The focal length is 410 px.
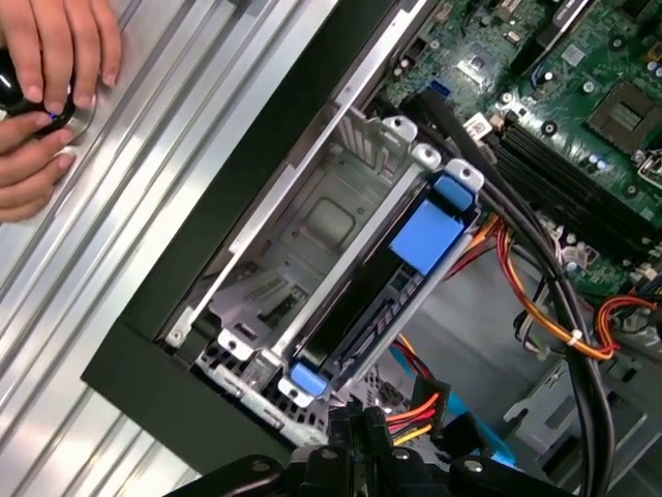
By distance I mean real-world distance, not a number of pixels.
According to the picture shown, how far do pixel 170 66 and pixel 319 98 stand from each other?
245 mm

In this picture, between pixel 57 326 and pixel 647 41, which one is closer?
pixel 647 41

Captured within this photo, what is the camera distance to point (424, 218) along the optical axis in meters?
0.176

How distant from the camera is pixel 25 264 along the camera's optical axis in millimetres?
371

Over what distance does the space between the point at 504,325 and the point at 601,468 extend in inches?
5.42

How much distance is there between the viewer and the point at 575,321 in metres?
0.240

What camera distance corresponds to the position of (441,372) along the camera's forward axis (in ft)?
1.110

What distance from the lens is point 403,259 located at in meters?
0.179

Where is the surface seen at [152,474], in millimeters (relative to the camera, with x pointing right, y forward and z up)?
(-165, 373, -204)

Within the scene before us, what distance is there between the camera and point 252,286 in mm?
262

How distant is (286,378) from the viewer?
18.7cm

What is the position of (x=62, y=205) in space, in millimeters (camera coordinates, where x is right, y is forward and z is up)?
(-241, 363, 43)

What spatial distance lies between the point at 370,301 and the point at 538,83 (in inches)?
8.87

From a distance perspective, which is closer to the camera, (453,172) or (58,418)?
(453,172)

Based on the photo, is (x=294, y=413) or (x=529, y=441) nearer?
(x=294, y=413)

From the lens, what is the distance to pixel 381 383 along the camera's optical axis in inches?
12.75

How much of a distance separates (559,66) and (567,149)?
0.061 meters

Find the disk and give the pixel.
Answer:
(362, 312)
